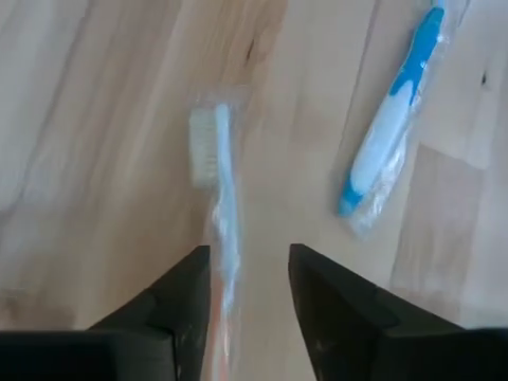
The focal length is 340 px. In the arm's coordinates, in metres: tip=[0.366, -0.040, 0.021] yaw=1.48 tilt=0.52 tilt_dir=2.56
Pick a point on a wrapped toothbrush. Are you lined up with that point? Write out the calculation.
Wrapped toothbrush: pixel (219, 191)
Going straight down, the gripper lands at: (227, 248)
Error right in the image ≈ -0.004 m
Error up in the image ≈ 0.024 m
Image right, in the arm's axes = (cos(yaw), sin(yaw)) = (cos(1.48), sin(1.48)) = (0.091, 0.996)
Image up, in the arm's axes = (-sin(yaw), cos(yaw)) = (-0.996, 0.091)
Move = error right × image right + error up × image up = -0.004 × (0.091, 0.996) + 0.024 × (-0.996, 0.091) = (-0.024, -0.002) m
New position = tip + move = (0.366, -0.040) + (-0.024, -0.002) = (0.342, -0.042) m
Distance to move = √((-0.024)² + (-0.002)²) = 0.024 m
Lined up (within 0.02 m)? 0.024 ≥ 0.02, so no
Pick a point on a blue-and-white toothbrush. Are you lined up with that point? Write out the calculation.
Blue-and-white toothbrush: pixel (389, 116)
Going straight down, the gripper lands at: (227, 248)
Error right in the image ≈ 0.076 m
Error up in the image ≈ 0.060 m
Image right, in the arm's axes = (cos(yaw), sin(yaw)) = (cos(1.48), sin(1.48)) = (0.091, 0.996)
Image up, in the arm's axes = (-sin(yaw), cos(yaw)) = (-0.996, 0.091)
Move = error right × image right + error up × image up = 0.076 × (0.091, 0.996) + 0.060 × (-0.996, 0.091) = (-0.053, 0.081) m
New position = tip + move = (0.366, -0.040) + (-0.053, 0.081) = (0.313, 0.041) m
Distance to move = √((-0.053)² + 0.081²) = 0.097 m
Lined up (within 0.02 m)? 0.097 ≥ 0.02, so no
